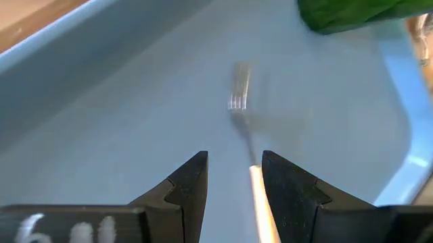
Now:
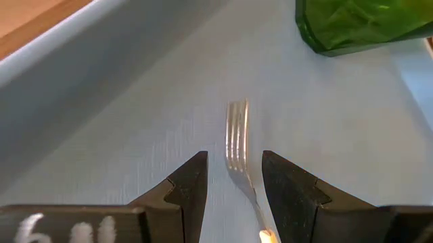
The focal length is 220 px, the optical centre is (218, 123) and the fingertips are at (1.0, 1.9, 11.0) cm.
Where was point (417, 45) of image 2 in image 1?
[396, 28]
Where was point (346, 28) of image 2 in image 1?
[335, 9]
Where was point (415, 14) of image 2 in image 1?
out of view
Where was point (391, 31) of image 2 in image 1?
[364, 10]
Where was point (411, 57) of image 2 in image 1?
[393, 41]
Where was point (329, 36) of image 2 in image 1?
[322, 15]
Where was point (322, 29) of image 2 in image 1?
[317, 9]
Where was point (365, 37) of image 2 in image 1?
[347, 16]
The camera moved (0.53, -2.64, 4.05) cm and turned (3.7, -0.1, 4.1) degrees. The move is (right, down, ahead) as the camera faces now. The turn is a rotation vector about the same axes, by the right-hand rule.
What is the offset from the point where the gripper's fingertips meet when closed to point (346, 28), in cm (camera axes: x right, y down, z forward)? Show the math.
Same point in image 1: (335, 9)
Lens distortion: small
With the camera's turn undone = (335, 9) rotated by (-3.7, 0.1, -4.1) degrees = (324, 19)
Shift in x = 324 - 346 = -22 px
Pixels from centre = 324 - 218 = 106 px
Depth = (focal length * move right - pixels from centre * move ahead) / shift = (220 * 0.53 - 106 * 4.05) / (-22) = (116.6 - 429.3) / (-22) = -312.7 / (-22) = 14.2 cm
Right of the camera: about 8.4 cm
Down from the camera: about -6.2 cm
From the fingertips = (right, down, depth) - fingertips = (8.4, -6.2, 14.2) - (1.0, 1.9, 11.0) = (7.4, -8.1, 3.2) cm
Between the fingers? no
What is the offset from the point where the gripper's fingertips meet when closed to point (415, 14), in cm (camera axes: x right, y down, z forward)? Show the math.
Same point in image 1: out of view, so can't triangulate
Estimated depth: about 10.5 cm
Right of the camera = (x - centre x) * depth / focal length = (415 - 218) * 10.5 / 220 = 9.4 cm
Down from the camera = (y - centre y) * depth / focal length = (14 - 123) * 10.5 / 220 = -5.2 cm
From the fingertips = (right, down, depth) - fingertips = (9.4, -5.2, 10.5) - (1.0, 1.9, 11.0) = (8.4, -7.1, -0.5) cm
Between the fingers? no
